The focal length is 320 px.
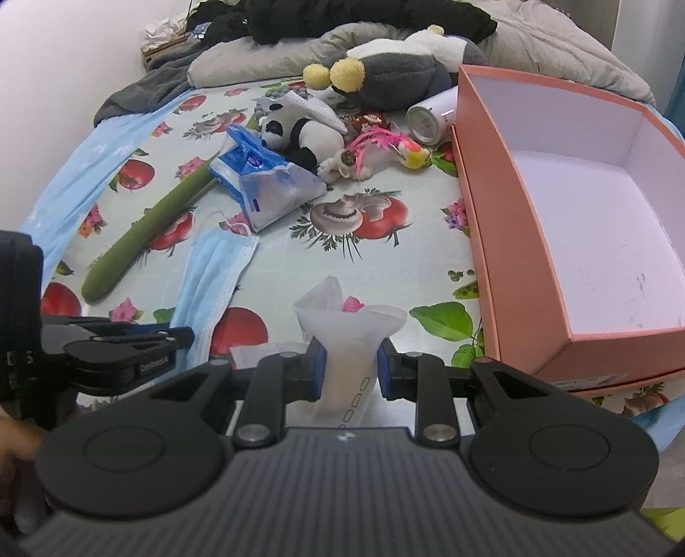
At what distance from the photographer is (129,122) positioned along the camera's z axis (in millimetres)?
618

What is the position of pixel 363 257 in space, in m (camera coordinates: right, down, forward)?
(0.016, -0.010, 0.299)

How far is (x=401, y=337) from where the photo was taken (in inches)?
9.59

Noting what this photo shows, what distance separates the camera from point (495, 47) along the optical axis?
505 mm

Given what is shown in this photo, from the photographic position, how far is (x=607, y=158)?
33.8 cm

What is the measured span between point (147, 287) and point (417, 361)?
316 millimetres

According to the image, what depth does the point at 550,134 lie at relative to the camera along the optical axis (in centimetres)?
34.3

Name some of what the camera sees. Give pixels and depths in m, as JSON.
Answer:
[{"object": "pink-feathered toy", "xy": [377, 150], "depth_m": 0.368}, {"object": "can", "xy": [428, 120], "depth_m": 0.372}, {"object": "mask", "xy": [214, 274], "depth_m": 0.304}, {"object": "open orange box", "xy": [505, 214], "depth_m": 0.195}, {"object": "translucent white plastic bag", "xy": [349, 317], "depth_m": 0.151}, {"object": "panda toy", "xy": [300, 133], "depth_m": 0.349}]

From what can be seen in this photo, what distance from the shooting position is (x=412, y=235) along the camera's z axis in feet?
1.006

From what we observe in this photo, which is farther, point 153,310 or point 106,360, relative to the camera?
point 153,310

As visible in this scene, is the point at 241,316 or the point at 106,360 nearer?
the point at 106,360

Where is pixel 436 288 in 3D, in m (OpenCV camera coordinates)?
(0.078, 0.018, 0.267)

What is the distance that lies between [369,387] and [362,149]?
30.3cm

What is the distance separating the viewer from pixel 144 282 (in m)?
0.308

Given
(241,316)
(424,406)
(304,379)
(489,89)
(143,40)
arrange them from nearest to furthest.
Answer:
(424,406)
(304,379)
(241,316)
(489,89)
(143,40)

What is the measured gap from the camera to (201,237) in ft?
1.108

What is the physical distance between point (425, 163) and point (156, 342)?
13.16 inches

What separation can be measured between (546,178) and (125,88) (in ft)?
3.731
